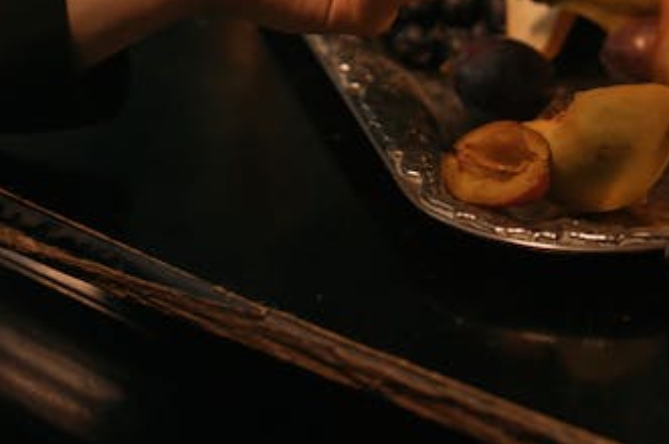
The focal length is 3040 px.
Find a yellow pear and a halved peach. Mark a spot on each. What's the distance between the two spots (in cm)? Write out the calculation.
Yellow pear: at (609, 146), depth: about 135.4 cm
Halved peach: at (498, 166), depth: about 136.2 cm
Difference across the image: about 5.0 cm
Depth difference = 136.2 - 135.4 = 0.8 cm
Total distance = sqrt(difference across the image^2 + depth difference^2) = sqrt(5.0^2 + 0.8^2) = 5.1 cm
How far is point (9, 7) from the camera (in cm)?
140.7
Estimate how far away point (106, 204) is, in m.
1.424
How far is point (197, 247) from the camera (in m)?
1.382
